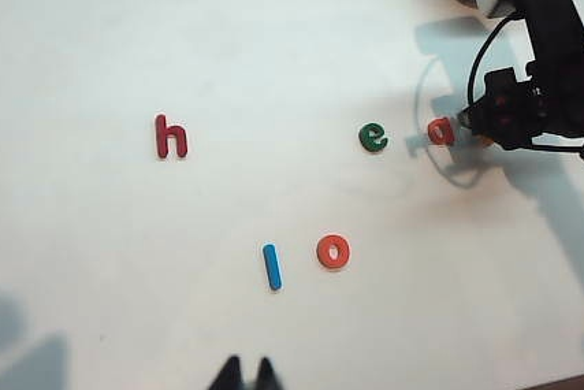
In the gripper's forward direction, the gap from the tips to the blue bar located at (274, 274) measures 26.8 centimetres.
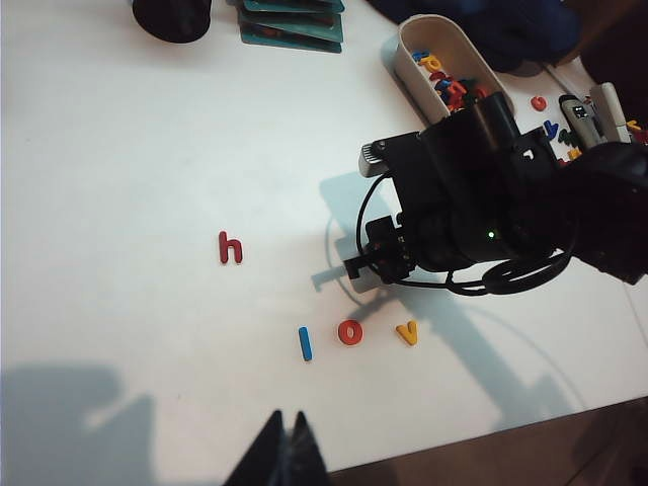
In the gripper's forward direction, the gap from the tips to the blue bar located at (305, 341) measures 27.5 centimetres.
